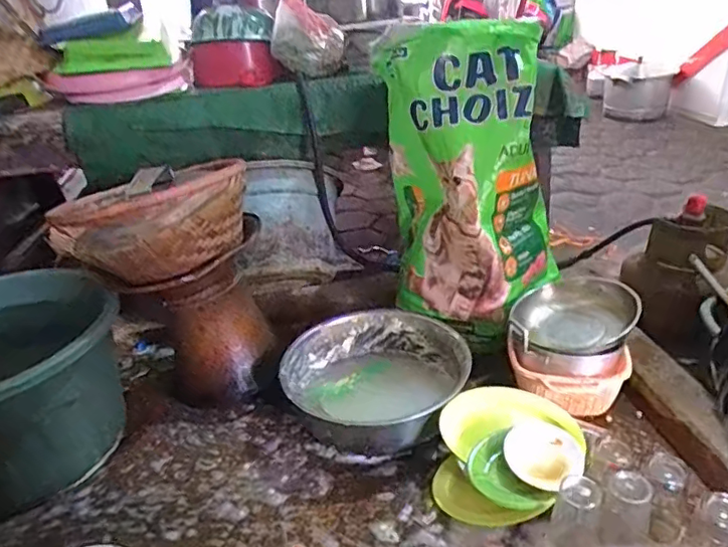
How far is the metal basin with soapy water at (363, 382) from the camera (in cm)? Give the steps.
Edges: (277, 373), (470, 373)
Actual size ≈ 40.4 cm
Size in pixels = 470 − 277 = 193 px
Focal length ≈ 570 px
Distance from the camera = focal length × actual size ÷ size in pixels = 570 × 40.4 ÷ 193 = 119.3 cm
